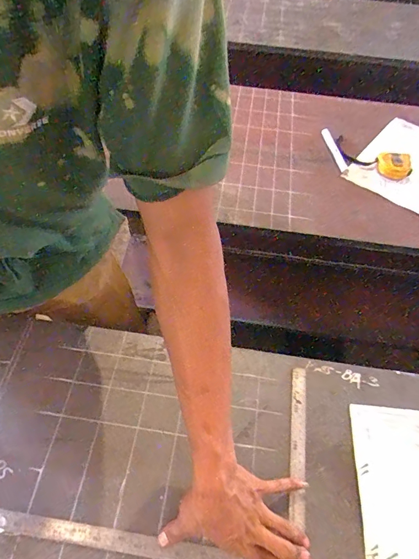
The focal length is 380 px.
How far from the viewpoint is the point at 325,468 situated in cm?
49.1

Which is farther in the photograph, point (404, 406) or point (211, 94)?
point (404, 406)

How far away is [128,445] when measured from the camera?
50.1cm

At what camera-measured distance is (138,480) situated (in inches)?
18.84

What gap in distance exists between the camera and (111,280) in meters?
0.659

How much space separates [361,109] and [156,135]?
878 mm

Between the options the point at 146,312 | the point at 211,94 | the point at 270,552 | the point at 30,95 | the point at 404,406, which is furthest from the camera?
the point at 146,312

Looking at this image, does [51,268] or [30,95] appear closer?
[30,95]

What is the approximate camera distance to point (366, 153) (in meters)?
0.816

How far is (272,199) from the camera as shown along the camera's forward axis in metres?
0.728

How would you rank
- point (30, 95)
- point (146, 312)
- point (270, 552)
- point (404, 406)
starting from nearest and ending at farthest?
point (30, 95), point (270, 552), point (404, 406), point (146, 312)

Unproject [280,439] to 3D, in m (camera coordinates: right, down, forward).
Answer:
(0.098, 0.220, 0.517)

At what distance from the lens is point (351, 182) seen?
30.59 inches

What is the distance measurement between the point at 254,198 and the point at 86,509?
568 millimetres

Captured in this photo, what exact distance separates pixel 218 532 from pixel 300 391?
0.220 meters

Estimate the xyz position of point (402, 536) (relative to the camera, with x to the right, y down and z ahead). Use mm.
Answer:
(231, 308, 451)

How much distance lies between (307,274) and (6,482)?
0.550 meters

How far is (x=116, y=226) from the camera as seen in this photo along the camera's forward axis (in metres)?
0.612

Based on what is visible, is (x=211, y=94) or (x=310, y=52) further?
(x=310, y=52)

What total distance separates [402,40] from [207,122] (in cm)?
95.1

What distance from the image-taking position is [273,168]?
78.5 centimetres

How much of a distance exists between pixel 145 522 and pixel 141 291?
34.1cm

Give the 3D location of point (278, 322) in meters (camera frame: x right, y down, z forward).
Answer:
(0.134, 0.083, 0.729)
